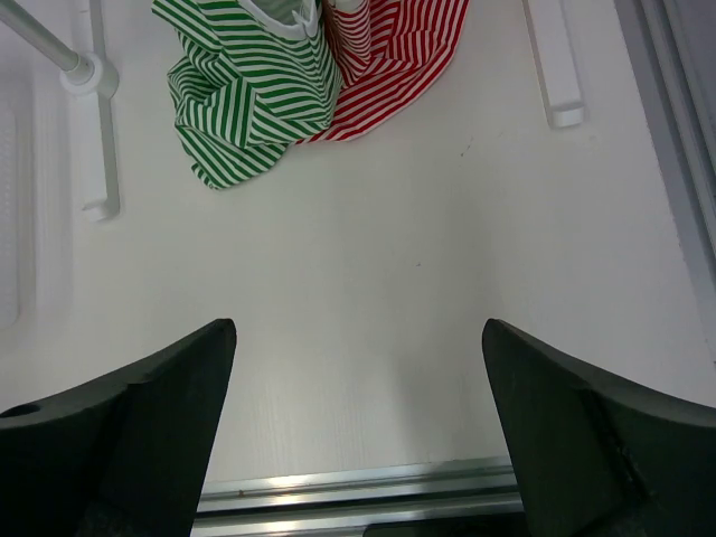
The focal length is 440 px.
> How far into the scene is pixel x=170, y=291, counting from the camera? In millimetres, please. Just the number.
475
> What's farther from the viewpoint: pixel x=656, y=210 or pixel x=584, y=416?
pixel x=656, y=210
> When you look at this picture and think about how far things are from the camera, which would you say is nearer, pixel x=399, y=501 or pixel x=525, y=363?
pixel x=525, y=363
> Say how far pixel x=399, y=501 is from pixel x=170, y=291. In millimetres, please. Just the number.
319
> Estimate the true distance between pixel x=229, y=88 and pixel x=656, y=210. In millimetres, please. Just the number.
419
